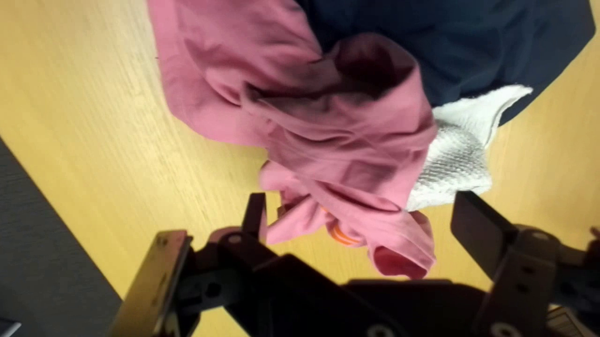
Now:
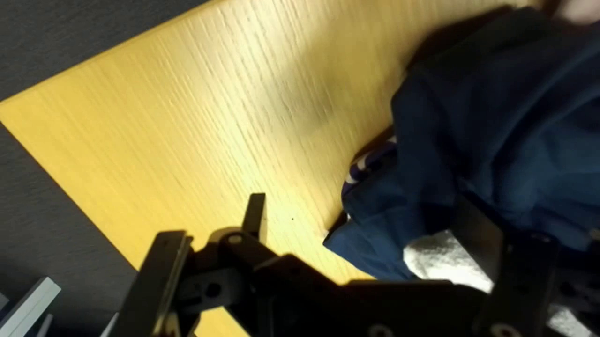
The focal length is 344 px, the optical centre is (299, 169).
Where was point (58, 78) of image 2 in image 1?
out of view
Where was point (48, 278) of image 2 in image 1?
out of view
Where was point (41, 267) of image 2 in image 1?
out of view
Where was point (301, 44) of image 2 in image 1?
out of view
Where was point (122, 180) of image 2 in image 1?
out of view
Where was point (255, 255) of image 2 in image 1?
on the gripper
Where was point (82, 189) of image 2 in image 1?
out of view
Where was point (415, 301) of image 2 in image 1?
on the gripper
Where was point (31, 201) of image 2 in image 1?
out of view
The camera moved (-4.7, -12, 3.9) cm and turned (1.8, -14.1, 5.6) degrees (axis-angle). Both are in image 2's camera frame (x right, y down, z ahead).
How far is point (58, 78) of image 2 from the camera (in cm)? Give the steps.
Match in image 1: out of view, so can't triangulate
Depth by eye ≈ 23.9 cm
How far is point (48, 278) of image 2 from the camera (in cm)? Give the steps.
Match in image 1: out of view, so can't triangulate
Depth by eye ≈ 172.5 cm
